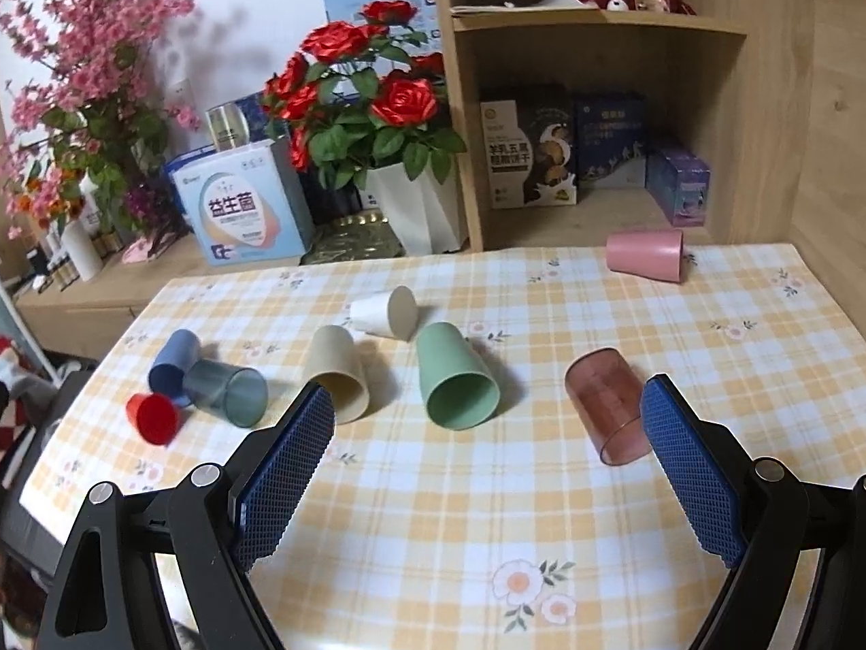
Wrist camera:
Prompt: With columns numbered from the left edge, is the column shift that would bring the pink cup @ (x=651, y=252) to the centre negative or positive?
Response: negative

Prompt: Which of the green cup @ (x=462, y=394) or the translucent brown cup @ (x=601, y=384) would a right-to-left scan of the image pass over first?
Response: the translucent brown cup

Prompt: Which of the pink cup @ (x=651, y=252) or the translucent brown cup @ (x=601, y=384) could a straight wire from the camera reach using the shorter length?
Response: the translucent brown cup

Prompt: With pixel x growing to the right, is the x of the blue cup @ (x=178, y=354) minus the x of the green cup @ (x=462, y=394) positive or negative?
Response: negative

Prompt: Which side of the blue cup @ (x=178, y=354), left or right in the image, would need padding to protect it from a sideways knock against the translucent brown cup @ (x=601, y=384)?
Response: right

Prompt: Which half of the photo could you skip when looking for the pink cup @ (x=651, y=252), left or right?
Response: left

